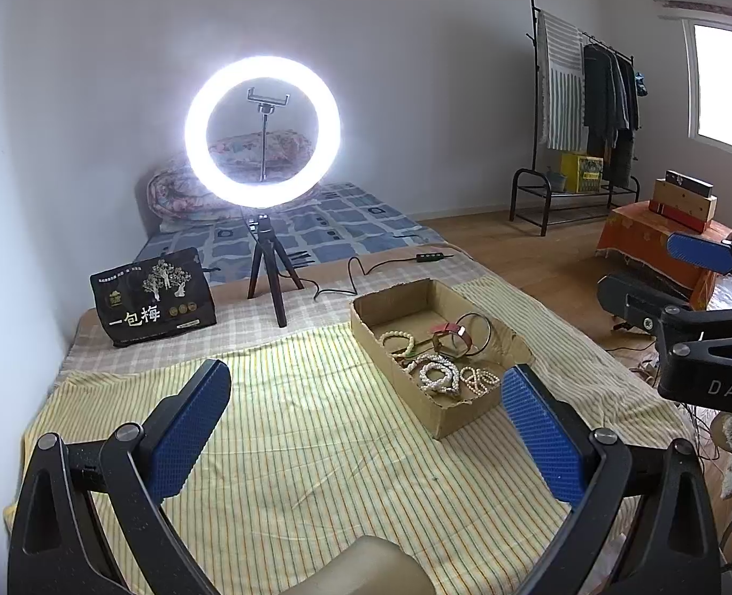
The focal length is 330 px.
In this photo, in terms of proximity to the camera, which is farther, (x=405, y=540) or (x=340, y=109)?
(x=340, y=109)

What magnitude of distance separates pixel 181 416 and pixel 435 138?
2084 millimetres

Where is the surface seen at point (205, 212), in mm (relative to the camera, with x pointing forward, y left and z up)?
(1161, 636, 325)

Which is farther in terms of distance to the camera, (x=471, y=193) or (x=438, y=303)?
(x=471, y=193)

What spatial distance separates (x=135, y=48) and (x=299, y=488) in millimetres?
1579

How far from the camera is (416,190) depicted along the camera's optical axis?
1968 mm

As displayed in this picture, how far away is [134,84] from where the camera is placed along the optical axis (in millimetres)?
880

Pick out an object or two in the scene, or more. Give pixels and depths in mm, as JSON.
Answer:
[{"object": "reddish watch strap", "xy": [451, 329], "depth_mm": 459}, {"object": "tripod", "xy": [267, 256], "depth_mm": 580}, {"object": "shallow cardboard box", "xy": [460, 413], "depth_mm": 353}, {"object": "black printed bag", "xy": [153, 296], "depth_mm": 520}]

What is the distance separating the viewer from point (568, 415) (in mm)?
78

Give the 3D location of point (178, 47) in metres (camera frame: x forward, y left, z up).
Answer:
(1.070, 0.933, 1.207)

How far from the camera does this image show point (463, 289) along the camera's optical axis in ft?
2.166

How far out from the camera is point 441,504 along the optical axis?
293 millimetres

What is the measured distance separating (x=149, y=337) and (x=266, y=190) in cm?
35.8

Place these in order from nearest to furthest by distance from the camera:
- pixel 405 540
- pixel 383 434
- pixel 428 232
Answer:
pixel 405 540
pixel 383 434
pixel 428 232

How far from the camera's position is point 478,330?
0.500m

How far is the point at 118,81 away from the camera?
0.725 meters

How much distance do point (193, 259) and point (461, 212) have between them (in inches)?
76.92

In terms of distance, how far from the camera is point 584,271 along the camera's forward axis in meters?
1.401
